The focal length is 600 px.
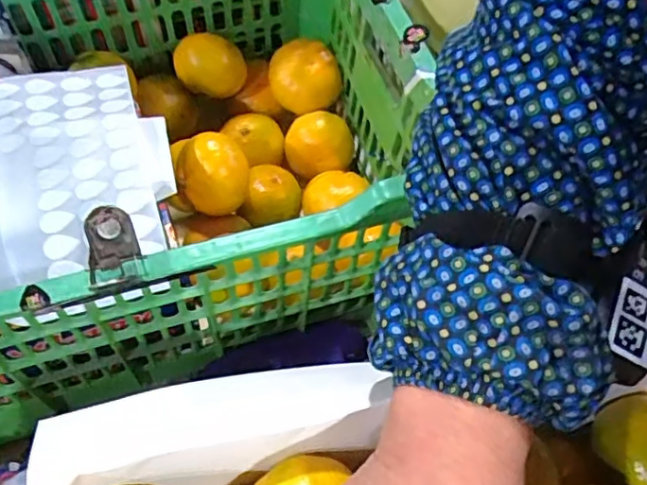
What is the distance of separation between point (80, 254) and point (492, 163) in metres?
0.280

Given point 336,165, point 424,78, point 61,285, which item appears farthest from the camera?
point 336,165

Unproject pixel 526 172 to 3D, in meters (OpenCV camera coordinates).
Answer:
(0.087, -0.029, 0.271)

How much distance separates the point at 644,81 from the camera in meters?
0.282

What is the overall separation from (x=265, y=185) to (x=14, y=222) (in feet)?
0.698

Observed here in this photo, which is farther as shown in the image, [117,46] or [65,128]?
[117,46]

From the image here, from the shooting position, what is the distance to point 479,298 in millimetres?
239

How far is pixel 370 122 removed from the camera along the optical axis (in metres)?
0.551

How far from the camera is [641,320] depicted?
279mm

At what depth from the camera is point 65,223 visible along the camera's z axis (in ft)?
1.376

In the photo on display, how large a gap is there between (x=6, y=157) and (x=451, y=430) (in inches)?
14.95

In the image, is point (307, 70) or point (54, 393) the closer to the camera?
point (54, 393)

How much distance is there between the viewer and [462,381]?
0.249 meters

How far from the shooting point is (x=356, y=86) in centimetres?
56.1

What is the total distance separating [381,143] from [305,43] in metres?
0.123

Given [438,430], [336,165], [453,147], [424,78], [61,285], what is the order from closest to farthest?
[438,430] < [453,147] < [61,285] < [424,78] < [336,165]

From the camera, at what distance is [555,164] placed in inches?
10.67

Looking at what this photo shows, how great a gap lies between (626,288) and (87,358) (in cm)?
36.4

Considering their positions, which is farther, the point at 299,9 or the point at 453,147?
the point at 299,9

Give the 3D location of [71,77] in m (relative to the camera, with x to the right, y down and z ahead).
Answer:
(-0.217, -0.142, 0.517)

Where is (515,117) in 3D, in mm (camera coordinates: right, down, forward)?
(81, -52, 269)

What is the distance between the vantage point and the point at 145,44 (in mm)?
591
